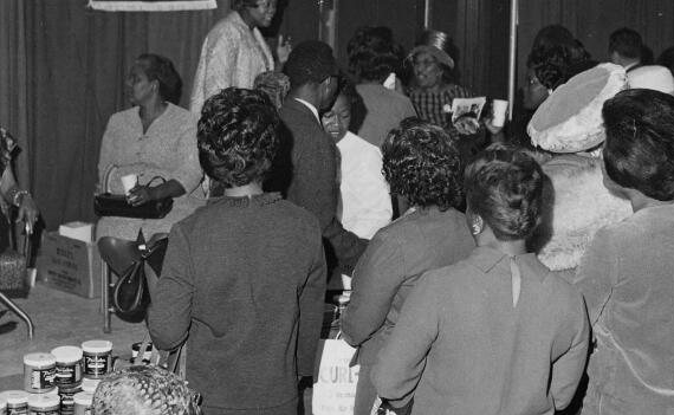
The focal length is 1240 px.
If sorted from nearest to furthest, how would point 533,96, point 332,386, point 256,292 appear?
point 256,292 < point 332,386 < point 533,96

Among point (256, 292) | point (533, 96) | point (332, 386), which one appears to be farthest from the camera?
point (533, 96)

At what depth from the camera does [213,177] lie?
3.27 metres

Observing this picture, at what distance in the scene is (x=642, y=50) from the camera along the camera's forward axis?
25.9ft

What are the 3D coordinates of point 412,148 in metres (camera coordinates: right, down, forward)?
(0.21, -0.16, 3.42)

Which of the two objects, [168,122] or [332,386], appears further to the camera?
[168,122]

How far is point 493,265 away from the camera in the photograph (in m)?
2.89

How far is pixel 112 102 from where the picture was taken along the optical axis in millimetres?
7290

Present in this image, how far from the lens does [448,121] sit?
6.87 m

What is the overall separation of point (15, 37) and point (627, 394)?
15.7ft

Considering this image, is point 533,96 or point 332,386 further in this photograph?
point 533,96

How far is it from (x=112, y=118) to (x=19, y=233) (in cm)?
109

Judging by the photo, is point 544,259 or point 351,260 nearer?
point 544,259

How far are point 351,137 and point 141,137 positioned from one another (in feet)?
5.45

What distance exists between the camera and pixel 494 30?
341 inches

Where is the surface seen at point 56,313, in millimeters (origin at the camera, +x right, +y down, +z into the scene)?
(-1462, 554, 6422)

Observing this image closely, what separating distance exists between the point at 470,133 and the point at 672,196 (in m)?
3.35

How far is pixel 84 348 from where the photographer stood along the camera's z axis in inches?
147

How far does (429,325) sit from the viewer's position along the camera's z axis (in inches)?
113

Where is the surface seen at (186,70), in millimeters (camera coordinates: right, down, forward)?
(-906, -824, 7418)

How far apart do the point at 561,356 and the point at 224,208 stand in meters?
0.92

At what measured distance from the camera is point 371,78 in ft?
20.7

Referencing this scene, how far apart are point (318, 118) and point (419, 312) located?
1618mm
